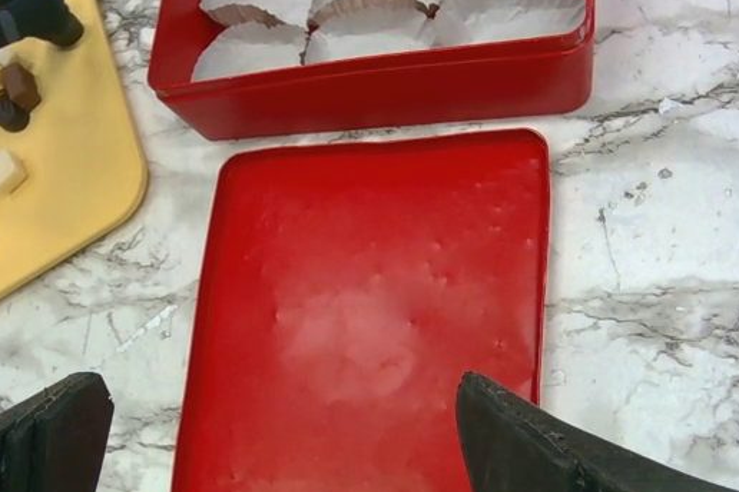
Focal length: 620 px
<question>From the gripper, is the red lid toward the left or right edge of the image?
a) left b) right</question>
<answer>b</answer>
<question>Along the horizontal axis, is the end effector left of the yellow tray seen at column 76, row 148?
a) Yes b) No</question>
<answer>b</answer>
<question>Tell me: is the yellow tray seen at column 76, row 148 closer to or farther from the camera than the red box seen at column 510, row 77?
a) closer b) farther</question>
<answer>b</answer>
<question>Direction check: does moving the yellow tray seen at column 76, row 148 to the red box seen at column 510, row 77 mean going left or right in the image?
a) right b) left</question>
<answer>a</answer>
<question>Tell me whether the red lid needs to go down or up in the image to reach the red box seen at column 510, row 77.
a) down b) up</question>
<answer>b</answer>
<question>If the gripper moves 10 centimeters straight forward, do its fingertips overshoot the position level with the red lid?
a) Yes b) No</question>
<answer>b</answer>
